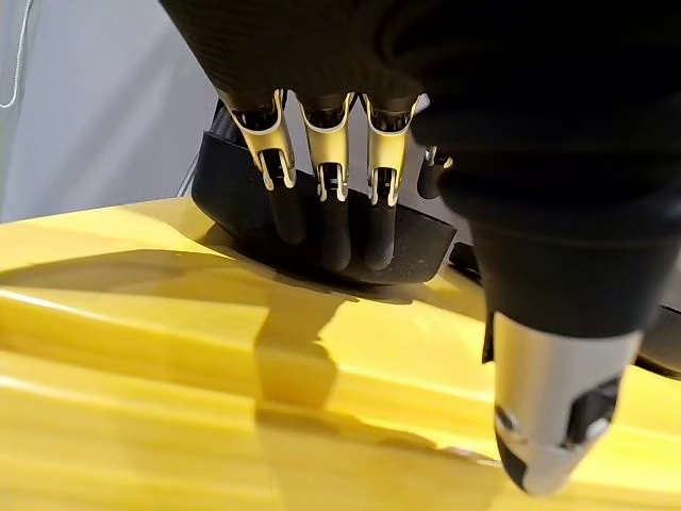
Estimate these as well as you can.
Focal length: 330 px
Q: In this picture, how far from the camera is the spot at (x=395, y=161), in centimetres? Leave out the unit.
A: 14.6
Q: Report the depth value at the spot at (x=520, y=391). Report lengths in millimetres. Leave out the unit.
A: 71
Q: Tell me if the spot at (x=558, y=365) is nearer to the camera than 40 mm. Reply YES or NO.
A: NO.
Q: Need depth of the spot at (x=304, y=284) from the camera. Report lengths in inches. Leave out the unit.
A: 6.6
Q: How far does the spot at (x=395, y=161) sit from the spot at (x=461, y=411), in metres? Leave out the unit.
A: 0.103
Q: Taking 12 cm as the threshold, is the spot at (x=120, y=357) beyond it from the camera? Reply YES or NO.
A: NO.
